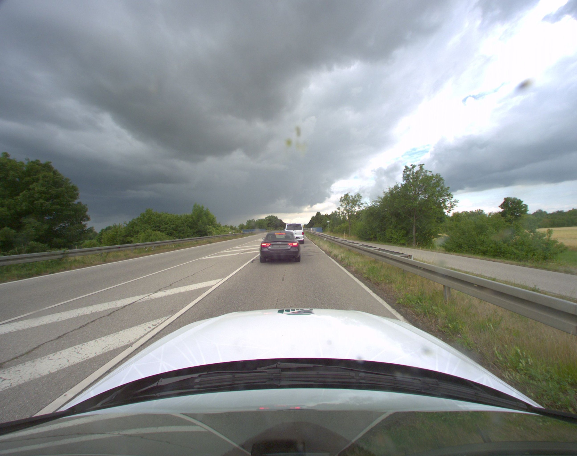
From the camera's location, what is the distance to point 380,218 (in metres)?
20.3

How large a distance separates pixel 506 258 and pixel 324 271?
341 inches

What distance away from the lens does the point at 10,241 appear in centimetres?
1537

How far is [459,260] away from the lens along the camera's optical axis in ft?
30.2

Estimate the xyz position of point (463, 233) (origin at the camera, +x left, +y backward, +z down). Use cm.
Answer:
(-978, -1237, 38)

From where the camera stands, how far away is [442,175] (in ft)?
48.5

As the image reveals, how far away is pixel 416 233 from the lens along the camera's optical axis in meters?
16.1

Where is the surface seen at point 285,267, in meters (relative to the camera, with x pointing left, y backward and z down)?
(0.27, -8.31, 1.57)

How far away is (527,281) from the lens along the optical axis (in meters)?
5.68

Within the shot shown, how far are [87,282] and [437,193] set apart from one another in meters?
17.9

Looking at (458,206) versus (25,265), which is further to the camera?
(458,206)

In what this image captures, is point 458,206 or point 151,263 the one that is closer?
point 151,263

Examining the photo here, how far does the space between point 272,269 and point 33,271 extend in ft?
27.4

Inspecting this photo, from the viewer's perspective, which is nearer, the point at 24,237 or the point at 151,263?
the point at 151,263

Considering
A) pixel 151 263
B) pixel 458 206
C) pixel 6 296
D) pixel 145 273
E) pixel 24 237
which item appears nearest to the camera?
pixel 6 296

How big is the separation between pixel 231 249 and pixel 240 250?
114 centimetres

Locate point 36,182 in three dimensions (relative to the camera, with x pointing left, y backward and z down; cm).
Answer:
(2043, -1721, -346)

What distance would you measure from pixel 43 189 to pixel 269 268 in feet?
66.3

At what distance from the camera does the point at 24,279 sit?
7.12 m

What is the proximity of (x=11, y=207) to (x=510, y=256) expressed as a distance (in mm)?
31994

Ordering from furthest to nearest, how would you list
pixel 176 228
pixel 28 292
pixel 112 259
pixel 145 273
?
pixel 176 228, pixel 112 259, pixel 145 273, pixel 28 292

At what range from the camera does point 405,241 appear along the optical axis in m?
17.1

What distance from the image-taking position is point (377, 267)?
6774mm
